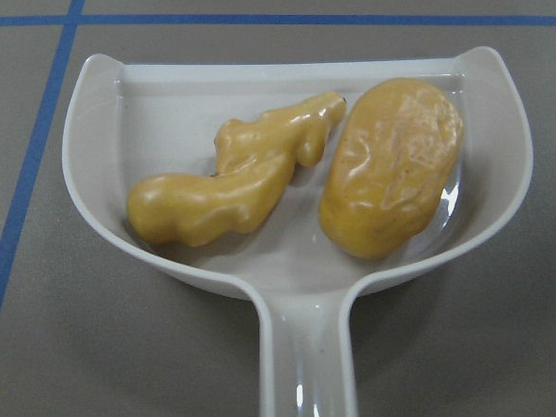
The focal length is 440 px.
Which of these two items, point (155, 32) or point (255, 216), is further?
point (155, 32)

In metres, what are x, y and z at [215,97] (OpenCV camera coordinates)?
(-0.039, -0.070, 0.274)

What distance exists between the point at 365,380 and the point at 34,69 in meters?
0.280

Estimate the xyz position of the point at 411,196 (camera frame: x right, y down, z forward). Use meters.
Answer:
(0.058, -0.005, 0.189)

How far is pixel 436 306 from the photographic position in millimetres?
220

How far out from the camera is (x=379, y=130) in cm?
19.8

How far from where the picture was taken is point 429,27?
1.019ft

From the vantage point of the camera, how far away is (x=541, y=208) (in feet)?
0.806

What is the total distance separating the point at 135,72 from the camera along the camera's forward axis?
0.912 ft

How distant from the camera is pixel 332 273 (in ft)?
0.726

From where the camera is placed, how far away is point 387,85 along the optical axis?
210mm

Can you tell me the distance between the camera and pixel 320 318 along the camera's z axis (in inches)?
6.16

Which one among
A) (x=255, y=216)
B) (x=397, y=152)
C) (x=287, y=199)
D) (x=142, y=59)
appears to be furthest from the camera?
(x=142, y=59)

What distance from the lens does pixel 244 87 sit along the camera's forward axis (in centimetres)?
27.8

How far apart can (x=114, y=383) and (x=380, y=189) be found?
0.151 meters

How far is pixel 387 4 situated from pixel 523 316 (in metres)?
0.233

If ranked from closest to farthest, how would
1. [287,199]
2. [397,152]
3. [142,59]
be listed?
[397,152]
[287,199]
[142,59]

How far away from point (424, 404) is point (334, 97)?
0.522ft

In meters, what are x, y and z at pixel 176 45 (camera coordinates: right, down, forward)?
(-0.070, -0.112, 0.300)

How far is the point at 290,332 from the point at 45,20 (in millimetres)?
294

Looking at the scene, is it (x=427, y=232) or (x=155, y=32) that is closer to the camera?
(x=427, y=232)

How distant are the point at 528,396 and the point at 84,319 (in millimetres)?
213

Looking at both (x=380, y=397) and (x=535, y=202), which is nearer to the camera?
(x=380, y=397)
